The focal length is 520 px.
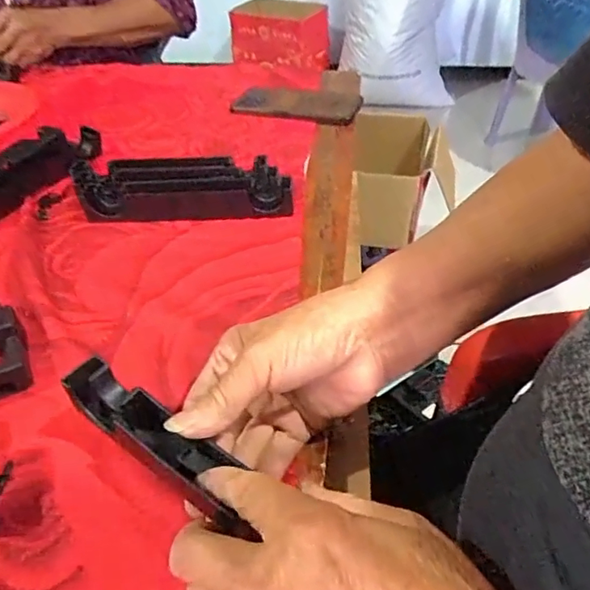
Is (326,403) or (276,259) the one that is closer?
(326,403)

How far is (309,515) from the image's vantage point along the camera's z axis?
199 millimetres

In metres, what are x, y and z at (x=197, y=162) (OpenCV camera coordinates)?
(-0.096, -0.130, 0.513)

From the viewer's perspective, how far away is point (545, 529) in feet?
0.736

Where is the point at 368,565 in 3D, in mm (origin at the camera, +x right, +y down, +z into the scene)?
(26, 95, 185)

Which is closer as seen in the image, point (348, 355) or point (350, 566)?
point (350, 566)

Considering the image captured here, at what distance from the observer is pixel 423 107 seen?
1.797 m

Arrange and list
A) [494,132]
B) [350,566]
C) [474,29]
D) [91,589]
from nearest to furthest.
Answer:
[350,566] → [91,589] → [494,132] → [474,29]

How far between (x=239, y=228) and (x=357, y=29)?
1394 mm

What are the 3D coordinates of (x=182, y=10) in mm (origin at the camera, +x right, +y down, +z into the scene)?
(-188, -475, 871)

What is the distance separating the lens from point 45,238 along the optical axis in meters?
0.473

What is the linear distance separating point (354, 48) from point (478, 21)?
69.4 cm

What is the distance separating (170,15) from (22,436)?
0.766 meters

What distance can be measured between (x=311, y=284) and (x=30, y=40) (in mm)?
687

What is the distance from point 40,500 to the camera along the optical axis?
293 millimetres

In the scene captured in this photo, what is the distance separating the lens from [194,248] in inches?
17.98

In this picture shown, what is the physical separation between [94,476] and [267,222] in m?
0.269

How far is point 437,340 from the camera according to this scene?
29.8cm

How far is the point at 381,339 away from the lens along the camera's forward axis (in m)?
0.282

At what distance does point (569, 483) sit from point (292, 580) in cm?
11.0

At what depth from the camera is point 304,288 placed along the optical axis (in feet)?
1.349

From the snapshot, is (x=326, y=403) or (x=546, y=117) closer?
(x=326, y=403)

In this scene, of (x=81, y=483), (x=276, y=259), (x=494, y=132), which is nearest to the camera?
(x=81, y=483)
